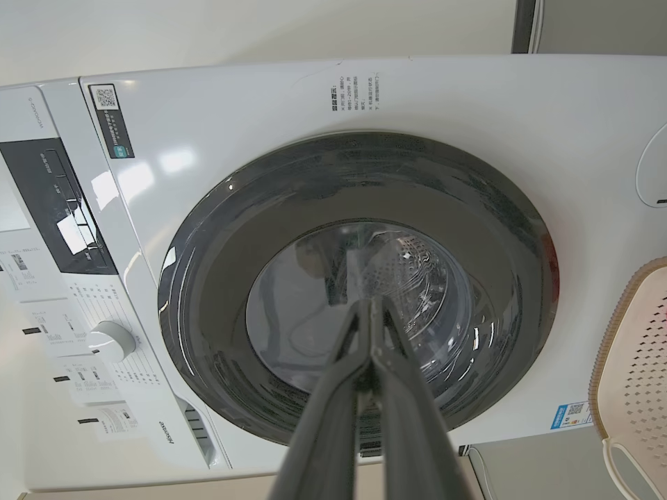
Question: Checking: how far is point (315, 227) from my camera right now? A rough figure will do. Reply in plain English.
Answer: I'd estimate 0.36m.

Question: Which is closer: point (622, 198), point (148, 316)? Reply in plain English.
Answer: Point (622, 198).

Question: Between the basket near (645, 389) and point (346, 75), which is at greater depth? Reply in plain English.
Answer: The basket near (645, 389) is the more distant one.

Question: Which is at a greater distance from the camera, point (246, 274) or point (531, 70)? Reply in plain English.
Answer: The farther one is point (246, 274).

Question: Tell me the distance between the basket near (645, 389) and point (48, 480). A rough figure will do. Reply in plain English.
Answer: I'd say 1.11m.

Question: need distance point (148, 316) to point (346, 75)
A rough figure will do. Reply in plain English.
Answer: Around 0.39m, point to point.

Question: Need depth of point (48, 480) from the camera. A rough figure will do. Reply in plain English.
Answer: 0.73m.

